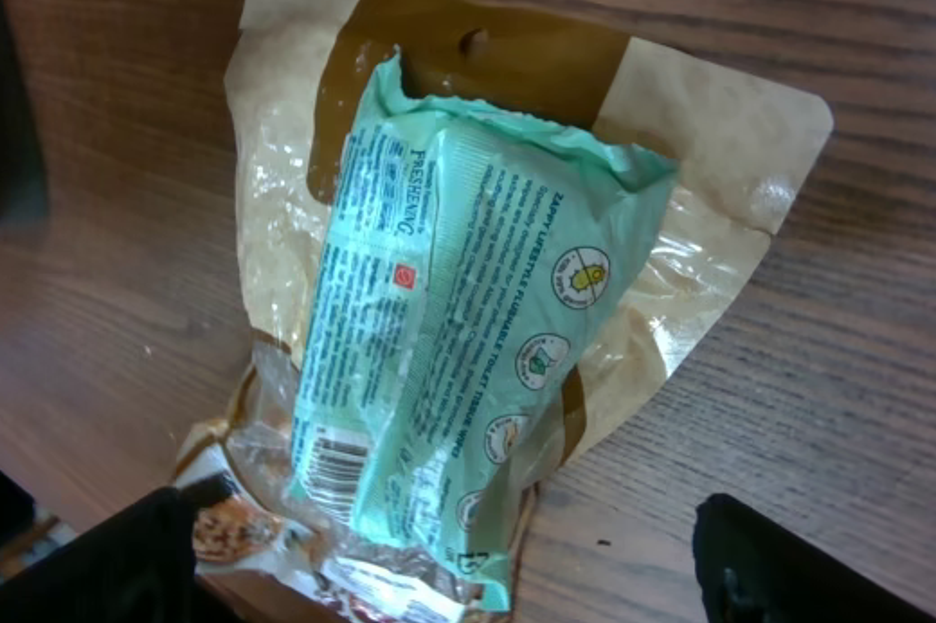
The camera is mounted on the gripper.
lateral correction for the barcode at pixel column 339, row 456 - left
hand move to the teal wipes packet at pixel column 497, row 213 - right 0.8 cm / up 3.9 cm / forward 4.5 cm
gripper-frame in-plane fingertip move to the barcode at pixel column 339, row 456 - left 3.1 cm / down 2.6 cm
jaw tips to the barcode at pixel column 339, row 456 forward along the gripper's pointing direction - 4.9 cm
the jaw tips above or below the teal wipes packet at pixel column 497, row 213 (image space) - below
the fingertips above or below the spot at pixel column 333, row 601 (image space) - above
